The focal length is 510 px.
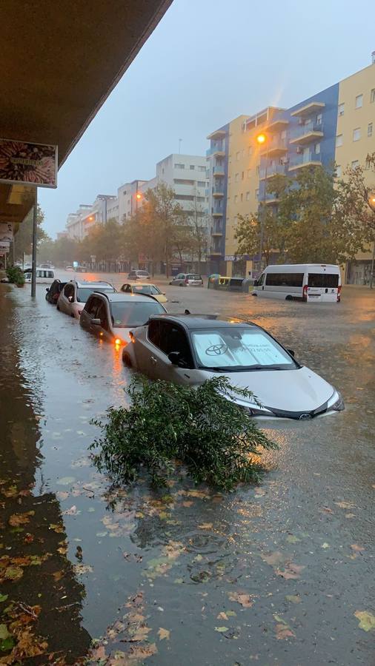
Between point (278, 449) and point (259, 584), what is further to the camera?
point (278, 449)

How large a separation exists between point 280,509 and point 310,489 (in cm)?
53

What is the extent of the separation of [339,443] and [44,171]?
310 inches

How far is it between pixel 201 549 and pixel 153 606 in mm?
672

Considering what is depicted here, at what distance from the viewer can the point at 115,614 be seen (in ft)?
8.82

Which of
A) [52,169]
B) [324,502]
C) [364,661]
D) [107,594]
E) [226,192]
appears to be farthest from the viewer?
[226,192]

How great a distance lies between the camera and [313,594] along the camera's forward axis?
9.50ft

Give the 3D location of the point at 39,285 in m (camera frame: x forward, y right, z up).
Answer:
(41.41, -12.08, 3.90)

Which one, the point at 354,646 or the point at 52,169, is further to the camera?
the point at 52,169

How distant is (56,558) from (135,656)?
1015mm

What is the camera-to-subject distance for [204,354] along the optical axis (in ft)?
21.3

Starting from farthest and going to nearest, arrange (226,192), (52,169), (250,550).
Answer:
(226,192), (52,169), (250,550)

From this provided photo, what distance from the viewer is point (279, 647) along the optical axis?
2.47 meters

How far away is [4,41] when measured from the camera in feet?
19.2

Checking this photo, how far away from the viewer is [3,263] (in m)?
75.9

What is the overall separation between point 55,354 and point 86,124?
4710mm

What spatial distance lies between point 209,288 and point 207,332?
42.6 metres

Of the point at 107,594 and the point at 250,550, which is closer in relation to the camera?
the point at 107,594

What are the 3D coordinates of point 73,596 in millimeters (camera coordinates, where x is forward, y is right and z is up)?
(2834, -636, -1477)

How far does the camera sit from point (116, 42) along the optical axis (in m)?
5.89

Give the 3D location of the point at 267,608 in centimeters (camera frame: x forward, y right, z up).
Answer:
(276, 44, -150)

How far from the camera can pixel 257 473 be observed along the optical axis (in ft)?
14.8

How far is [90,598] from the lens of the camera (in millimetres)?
2820
